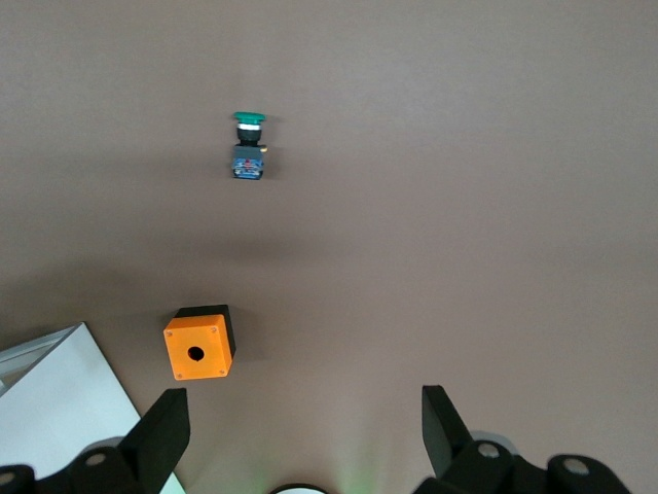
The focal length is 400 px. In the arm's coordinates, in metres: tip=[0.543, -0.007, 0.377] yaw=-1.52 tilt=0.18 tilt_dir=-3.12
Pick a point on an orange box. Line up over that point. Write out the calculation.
Orange box: at (196, 347)
Where the gripper would land: (321, 209)
Gap right in the picture ≈ -0.170 m
Gap up in the picture ≈ -0.175 m
Picture right, in the arm's axes = (cos(yaw), sin(yaw)) = (cos(-1.52), sin(-1.52)) = (0.051, -0.999)
Picture up, in the arm's axes = (-sin(yaw), cos(yaw)) = (0.999, 0.051)
Move = gap right × picture right + gap up × picture up = -0.170 × (0.051, -0.999) + (-0.175) × (0.999, 0.051) = (-0.183, 0.161) m
Target = tip + move = (0.543, -0.007) + (-0.183, 0.161) = (0.360, 0.154) m
Distance to move = √((-0.183)² + 0.161²) = 0.244 m
Already lined up (within 0.02 m)? 0.244 ≥ 0.02, so no
